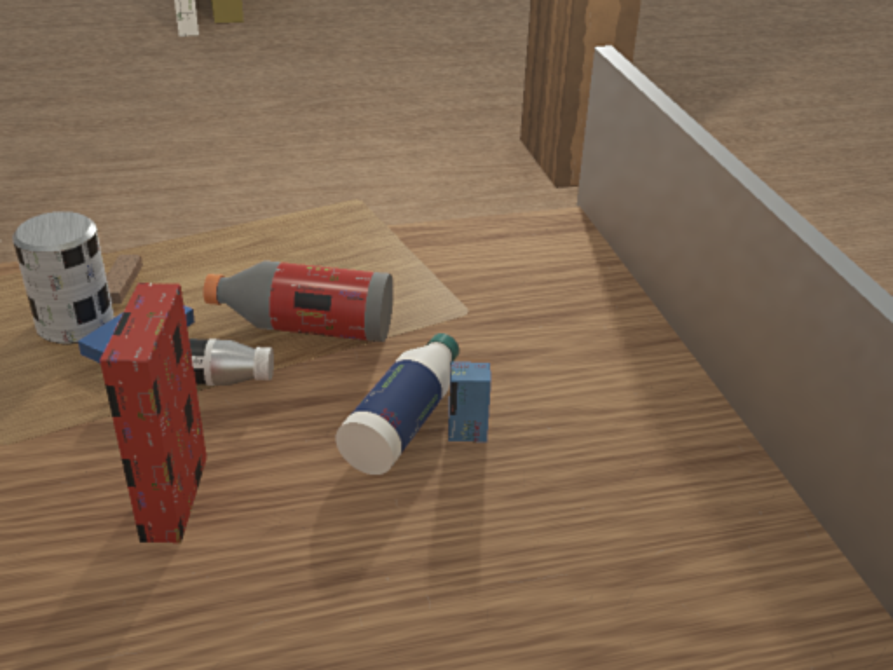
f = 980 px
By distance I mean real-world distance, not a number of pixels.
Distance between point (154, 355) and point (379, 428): 7.9 in
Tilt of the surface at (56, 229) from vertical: 90 degrees
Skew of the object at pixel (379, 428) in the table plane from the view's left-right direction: 65 degrees
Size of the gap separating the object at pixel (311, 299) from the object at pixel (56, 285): 3.7 in
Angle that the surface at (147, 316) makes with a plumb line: 90 degrees
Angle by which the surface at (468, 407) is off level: 90 degrees
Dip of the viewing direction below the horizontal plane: 35 degrees
